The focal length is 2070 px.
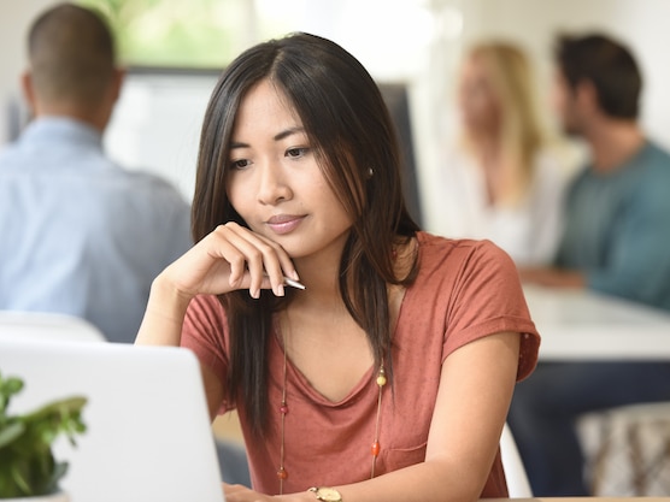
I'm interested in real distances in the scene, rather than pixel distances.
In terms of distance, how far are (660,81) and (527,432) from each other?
340 cm

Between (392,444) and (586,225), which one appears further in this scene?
(586,225)

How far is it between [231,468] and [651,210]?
2.74m

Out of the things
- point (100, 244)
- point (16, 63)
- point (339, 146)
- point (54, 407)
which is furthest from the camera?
point (16, 63)

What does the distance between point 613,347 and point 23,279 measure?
1.46 metres

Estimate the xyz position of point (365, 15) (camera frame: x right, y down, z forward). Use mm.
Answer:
(147, -1129, 9892)

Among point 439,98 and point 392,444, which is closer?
point 392,444

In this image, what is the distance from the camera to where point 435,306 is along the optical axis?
7.74 ft

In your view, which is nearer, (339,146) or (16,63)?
(339,146)

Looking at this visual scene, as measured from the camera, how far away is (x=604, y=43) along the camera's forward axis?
687cm

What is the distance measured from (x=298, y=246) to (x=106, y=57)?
7.66ft

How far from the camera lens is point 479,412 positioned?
214 centimetres

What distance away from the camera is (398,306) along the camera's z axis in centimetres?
239

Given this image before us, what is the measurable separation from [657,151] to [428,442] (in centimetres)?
452

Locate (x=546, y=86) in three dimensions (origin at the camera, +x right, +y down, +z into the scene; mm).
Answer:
(1009, -787, 9873)

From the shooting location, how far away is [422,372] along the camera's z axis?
7.65 feet

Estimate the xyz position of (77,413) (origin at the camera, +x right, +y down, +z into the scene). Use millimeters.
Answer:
(-145, 92, 1167)

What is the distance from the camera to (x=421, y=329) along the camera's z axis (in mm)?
2346

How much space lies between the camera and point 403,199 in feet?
7.83

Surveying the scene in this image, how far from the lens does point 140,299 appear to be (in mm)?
4143

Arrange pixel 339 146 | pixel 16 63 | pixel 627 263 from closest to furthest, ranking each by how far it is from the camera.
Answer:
pixel 339 146, pixel 627 263, pixel 16 63

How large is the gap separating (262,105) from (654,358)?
2836mm

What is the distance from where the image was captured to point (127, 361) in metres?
1.37
